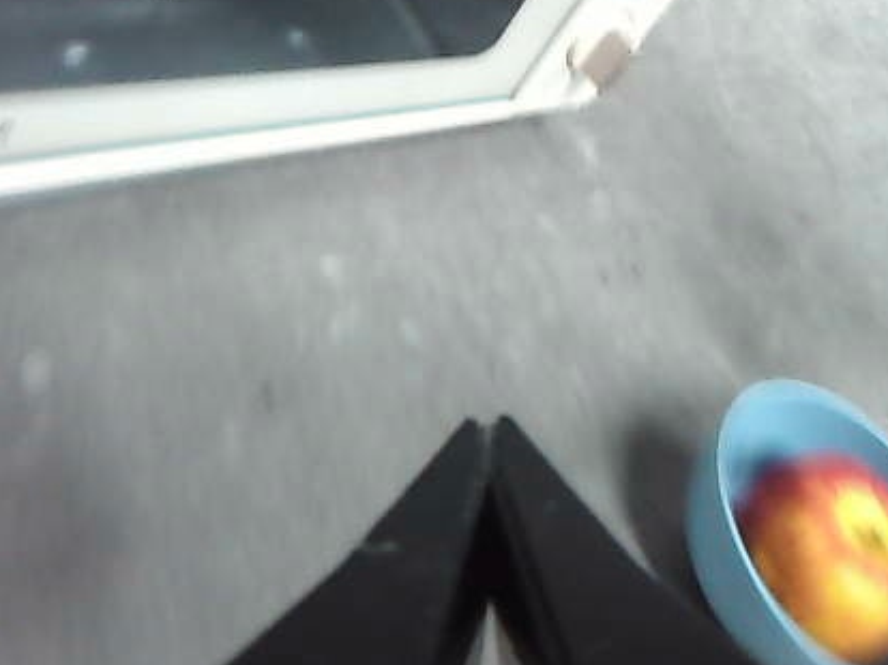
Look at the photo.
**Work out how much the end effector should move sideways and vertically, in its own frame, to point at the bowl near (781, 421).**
The gripper should go 13.0 cm to the right and 17.3 cm down.

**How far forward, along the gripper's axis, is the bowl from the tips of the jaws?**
27.5 cm.

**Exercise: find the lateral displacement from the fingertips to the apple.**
My estimate is 13.4 cm to the right.

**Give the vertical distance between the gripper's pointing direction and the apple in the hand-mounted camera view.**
18.7 cm down in the wrist view.

